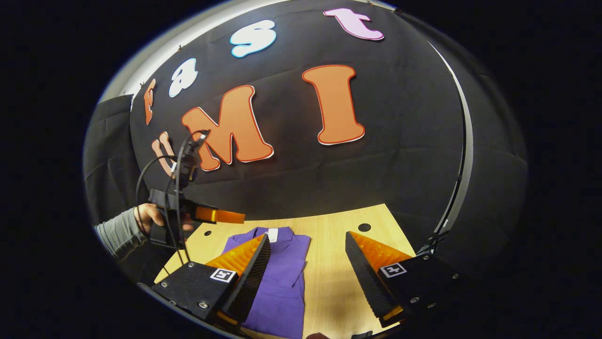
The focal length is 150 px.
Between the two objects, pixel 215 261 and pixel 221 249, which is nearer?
pixel 215 261

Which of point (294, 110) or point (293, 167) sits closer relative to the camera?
point (294, 110)

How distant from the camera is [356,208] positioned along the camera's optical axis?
0.691 meters

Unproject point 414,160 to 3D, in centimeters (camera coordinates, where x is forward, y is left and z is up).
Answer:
(49.0, -45.9, 6.3)

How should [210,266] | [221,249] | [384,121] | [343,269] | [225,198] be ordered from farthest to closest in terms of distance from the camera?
1. [225,198]
2. [221,249]
3. [384,121]
4. [343,269]
5. [210,266]

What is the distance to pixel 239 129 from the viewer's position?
455 millimetres

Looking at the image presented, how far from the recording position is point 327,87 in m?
0.377

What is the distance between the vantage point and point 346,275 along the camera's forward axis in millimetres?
352

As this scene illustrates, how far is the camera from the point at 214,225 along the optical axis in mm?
779

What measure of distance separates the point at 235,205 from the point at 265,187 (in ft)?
0.795

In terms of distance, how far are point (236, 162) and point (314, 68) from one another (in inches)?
18.13

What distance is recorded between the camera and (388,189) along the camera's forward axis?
599 millimetres

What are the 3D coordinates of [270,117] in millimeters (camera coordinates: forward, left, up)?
(437, 98, 199)

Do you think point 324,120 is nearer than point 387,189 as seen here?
Yes

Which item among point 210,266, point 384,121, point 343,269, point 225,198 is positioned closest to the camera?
point 210,266

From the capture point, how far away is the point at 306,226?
25.95 inches

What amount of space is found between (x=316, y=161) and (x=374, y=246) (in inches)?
17.40

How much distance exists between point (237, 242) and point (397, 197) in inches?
30.94

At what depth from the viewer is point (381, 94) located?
374 millimetres

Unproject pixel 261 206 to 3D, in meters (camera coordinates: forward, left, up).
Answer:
(0.703, 0.195, -0.181)

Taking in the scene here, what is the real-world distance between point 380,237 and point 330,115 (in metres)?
0.528

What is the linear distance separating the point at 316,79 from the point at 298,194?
49.9cm

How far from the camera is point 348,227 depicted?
0.587 meters
